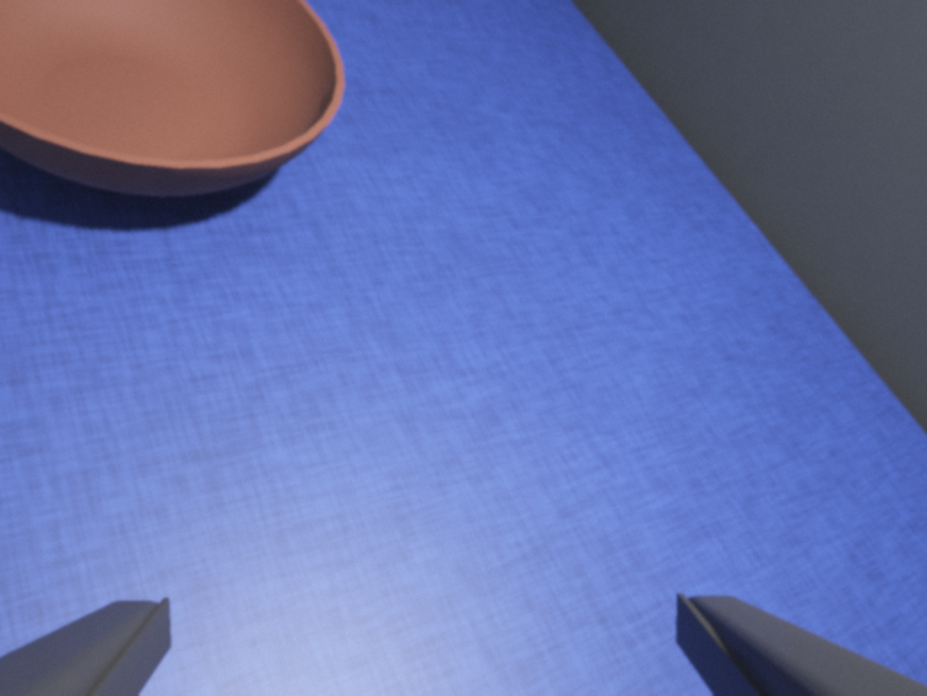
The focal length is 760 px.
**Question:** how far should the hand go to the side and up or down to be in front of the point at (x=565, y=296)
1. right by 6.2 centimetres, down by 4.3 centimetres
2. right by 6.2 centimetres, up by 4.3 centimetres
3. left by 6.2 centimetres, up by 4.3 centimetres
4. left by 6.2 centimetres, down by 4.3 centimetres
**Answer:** 2. right by 6.2 centimetres, up by 4.3 centimetres

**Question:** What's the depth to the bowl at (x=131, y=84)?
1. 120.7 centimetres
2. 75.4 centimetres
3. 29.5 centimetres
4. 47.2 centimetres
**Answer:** 3. 29.5 centimetres

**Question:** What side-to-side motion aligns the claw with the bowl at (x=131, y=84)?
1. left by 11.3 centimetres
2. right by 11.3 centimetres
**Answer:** 1. left by 11.3 centimetres

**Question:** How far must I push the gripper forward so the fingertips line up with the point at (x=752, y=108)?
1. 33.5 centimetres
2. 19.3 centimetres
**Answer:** 1. 33.5 centimetres

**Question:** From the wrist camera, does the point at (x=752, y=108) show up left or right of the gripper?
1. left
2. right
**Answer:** 2. right

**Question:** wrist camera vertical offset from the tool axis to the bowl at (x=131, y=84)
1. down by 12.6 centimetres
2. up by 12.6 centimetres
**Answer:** 2. up by 12.6 centimetres

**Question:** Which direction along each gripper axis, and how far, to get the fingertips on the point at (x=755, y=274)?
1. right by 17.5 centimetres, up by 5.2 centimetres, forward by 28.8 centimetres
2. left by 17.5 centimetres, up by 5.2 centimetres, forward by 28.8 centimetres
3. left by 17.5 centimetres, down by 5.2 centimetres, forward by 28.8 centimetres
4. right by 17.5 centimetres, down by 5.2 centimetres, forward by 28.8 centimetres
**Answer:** 1. right by 17.5 centimetres, up by 5.2 centimetres, forward by 28.8 centimetres

